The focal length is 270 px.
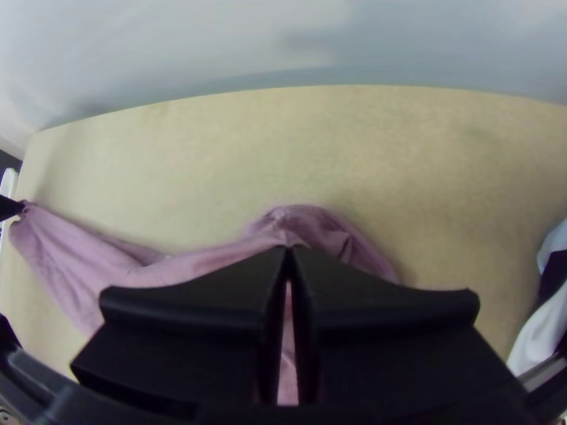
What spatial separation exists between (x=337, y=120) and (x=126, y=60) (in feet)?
0.851

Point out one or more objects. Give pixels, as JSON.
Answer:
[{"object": "bunched shirt", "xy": [188, 264]}]

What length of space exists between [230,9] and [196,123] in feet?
0.358

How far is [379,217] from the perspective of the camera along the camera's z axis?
162 millimetres

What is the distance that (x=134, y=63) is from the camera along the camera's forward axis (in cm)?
24.8

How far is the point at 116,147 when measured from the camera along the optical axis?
0.896ft

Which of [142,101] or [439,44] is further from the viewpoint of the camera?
[142,101]

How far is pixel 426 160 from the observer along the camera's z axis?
0.520ft

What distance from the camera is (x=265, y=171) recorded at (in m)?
0.196

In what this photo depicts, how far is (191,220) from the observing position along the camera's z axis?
8.20 inches

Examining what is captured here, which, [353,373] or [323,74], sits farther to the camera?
[323,74]

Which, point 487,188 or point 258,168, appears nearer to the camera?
point 487,188

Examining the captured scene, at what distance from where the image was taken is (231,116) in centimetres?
22.1

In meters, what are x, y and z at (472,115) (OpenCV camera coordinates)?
(0.138, -0.067, 0.152)

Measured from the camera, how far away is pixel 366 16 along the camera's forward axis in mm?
165

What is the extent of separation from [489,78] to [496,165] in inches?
4.76

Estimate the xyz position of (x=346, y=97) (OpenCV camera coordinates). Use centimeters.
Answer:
(4.8, -8.6, 18.9)

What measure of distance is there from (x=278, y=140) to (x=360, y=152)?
62 mm
